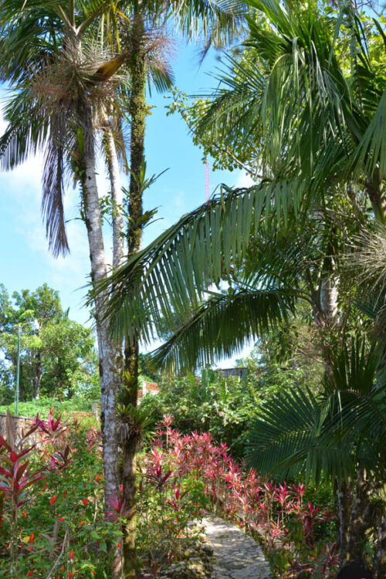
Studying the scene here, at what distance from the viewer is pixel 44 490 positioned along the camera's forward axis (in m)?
4.65

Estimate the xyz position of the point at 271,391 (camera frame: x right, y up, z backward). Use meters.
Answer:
(1.41, -1.82, -10.64)

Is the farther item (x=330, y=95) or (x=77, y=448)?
(x=77, y=448)

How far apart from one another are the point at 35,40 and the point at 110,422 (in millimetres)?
3972

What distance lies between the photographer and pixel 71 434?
750 centimetres

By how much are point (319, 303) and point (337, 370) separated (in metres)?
1.22

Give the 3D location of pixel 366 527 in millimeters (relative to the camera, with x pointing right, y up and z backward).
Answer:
(1509, -2070, -5195)

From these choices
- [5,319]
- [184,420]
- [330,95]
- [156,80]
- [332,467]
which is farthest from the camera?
[5,319]

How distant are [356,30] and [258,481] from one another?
604 centimetres

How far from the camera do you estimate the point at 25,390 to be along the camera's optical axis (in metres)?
35.9

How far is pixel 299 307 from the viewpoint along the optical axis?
7.48 meters

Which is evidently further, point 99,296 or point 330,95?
point 99,296

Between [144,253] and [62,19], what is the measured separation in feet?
8.93

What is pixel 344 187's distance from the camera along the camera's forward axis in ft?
14.7

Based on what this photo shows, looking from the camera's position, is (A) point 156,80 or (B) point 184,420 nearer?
(A) point 156,80

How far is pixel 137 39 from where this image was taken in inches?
228

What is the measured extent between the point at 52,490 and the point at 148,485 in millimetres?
1930

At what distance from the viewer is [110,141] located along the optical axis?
6780 mm

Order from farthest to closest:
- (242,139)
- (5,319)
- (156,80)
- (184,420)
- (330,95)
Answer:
1. (5,319)
2. (184,420)
3. (156,80)
4. (242,139)
5. (330,95)

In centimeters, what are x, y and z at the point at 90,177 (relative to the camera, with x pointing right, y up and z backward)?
(-98, 106, -558)

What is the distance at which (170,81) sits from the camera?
28.6 feet

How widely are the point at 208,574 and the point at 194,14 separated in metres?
6.44

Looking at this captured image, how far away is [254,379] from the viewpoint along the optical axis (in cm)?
1160
